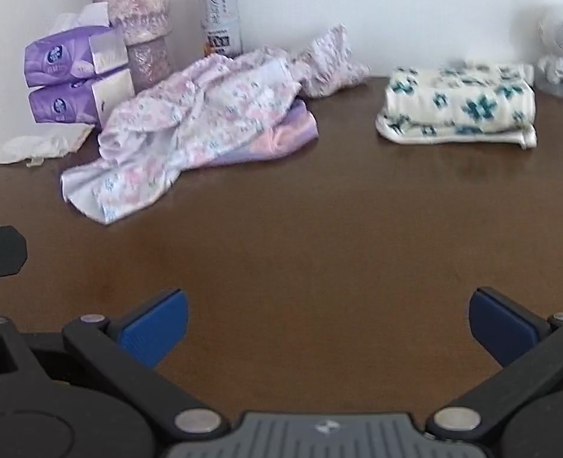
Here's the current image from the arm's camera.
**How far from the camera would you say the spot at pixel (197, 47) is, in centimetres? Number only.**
71.3

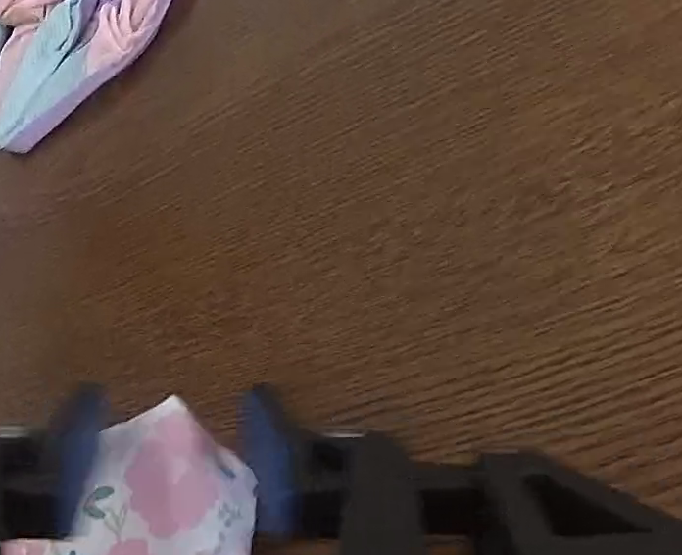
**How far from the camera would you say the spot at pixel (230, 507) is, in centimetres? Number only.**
14.7

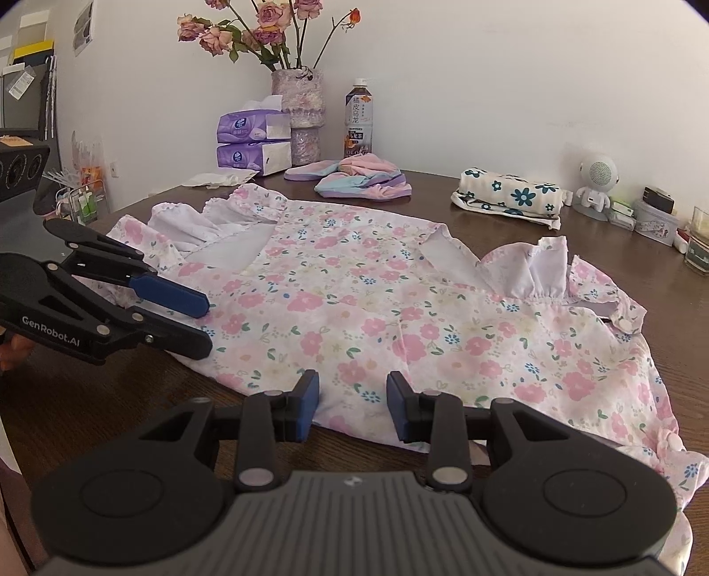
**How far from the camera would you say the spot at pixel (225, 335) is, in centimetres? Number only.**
20.4

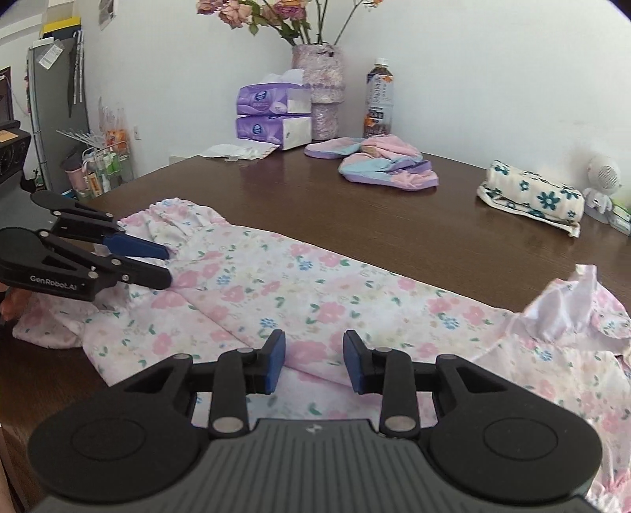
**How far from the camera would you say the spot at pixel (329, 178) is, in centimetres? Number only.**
42.6

